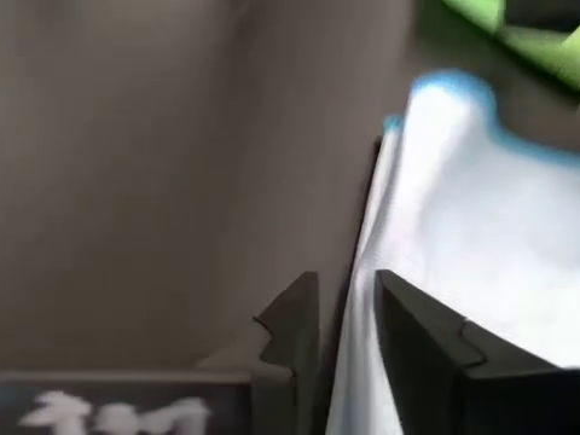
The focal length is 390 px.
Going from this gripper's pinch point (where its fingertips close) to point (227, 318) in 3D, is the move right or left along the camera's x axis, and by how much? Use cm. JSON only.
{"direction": "left", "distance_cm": 3.4}

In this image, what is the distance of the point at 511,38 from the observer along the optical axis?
0.190 metres

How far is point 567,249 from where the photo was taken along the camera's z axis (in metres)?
0.141

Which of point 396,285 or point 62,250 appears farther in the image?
point 62,250

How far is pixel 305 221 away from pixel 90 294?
0.070 metres

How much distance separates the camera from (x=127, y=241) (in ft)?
0.413

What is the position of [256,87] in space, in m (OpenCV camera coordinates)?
(-0.013, -0.053, 0.162)

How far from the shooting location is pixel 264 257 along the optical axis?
129 mm

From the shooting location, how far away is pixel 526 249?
0.455ft

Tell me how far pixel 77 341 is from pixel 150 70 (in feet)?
0.343

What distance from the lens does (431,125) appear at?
0.510 ft

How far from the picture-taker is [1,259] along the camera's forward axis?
118 millimetres

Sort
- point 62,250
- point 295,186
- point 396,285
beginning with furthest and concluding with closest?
point 295,186
point 62,250
point 396,285

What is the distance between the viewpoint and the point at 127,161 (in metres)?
0.139

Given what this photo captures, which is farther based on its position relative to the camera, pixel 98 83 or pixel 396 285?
pixel 98 83

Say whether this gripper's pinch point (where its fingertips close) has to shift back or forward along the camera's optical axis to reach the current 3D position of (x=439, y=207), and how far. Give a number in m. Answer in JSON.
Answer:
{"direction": "forward", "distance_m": 0.034}

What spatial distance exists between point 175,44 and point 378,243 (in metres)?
0.119

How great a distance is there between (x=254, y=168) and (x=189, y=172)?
23 mm

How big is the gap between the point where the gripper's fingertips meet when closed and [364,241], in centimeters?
3.0

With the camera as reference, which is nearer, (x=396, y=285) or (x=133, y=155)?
(x=396, y=285)

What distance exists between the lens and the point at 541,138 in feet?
0.560

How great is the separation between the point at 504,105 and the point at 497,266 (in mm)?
85

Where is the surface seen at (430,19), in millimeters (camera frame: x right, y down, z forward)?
(73, -102, 198)

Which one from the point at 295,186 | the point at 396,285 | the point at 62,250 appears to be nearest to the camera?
the point at 396,285

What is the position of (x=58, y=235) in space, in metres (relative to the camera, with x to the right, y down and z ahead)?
(-0.071, 0.005, 0.124)

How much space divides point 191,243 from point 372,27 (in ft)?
0.456

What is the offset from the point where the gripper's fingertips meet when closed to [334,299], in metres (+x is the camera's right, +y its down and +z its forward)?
(-0.001, 0.007, 0.017)
